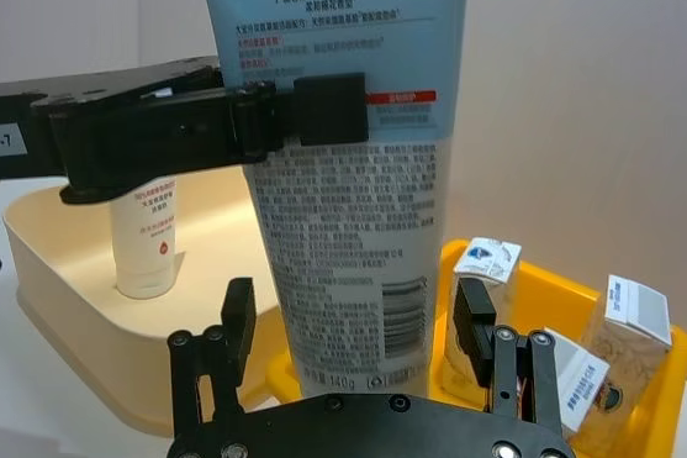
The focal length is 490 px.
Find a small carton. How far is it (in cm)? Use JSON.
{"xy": [627, 332], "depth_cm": 27.1}
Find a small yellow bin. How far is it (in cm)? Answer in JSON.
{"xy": [561, 304], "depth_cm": 37.0}
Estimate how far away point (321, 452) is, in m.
0.11
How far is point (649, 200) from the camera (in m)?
0.38
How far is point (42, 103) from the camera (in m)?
0.11
